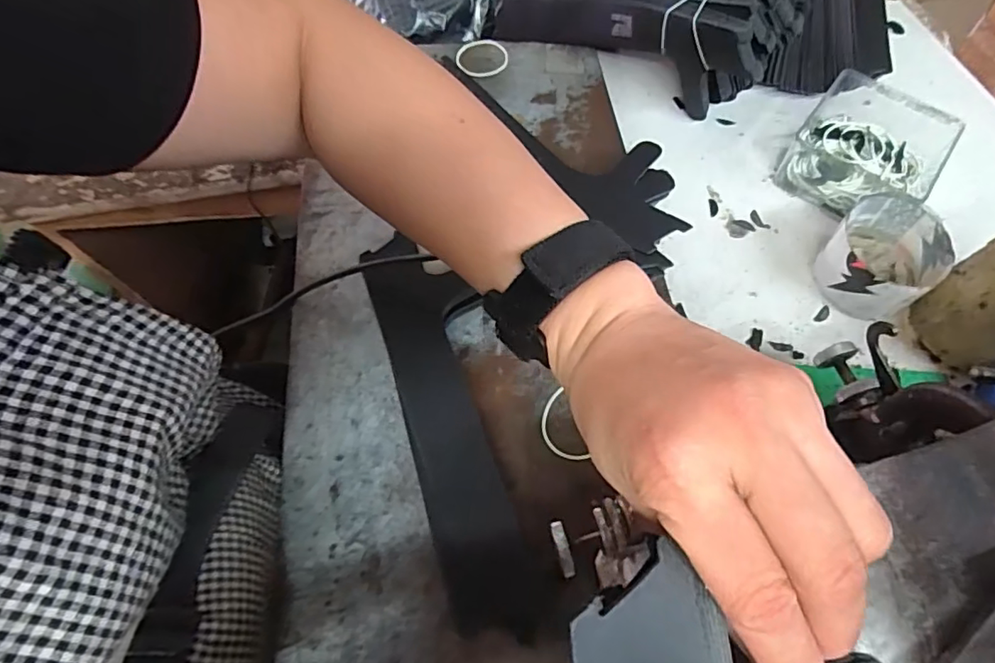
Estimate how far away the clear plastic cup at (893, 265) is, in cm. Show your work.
Edge pixels: (832, 307), (930, 209)
True size ≈ 9.4 cm
Size in the image = √((930 - 832)² + (307 - 209)²) = 139 px
Focal length ≈ 550 px
Depth = focal length · true size / size in the image = 550 · 9.4 / 139 = 37.2 cm
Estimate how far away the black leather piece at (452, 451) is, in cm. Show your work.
Edge pixels: (413, 263), (510, 633)
True size ≈ 22.1 cm
Size in the image = √((510 - 413)² + (633 - 263)²) = 383 px
Depth = focal length · true size / size in the image = 550 · 22.1 / 383 = 31.7 cm
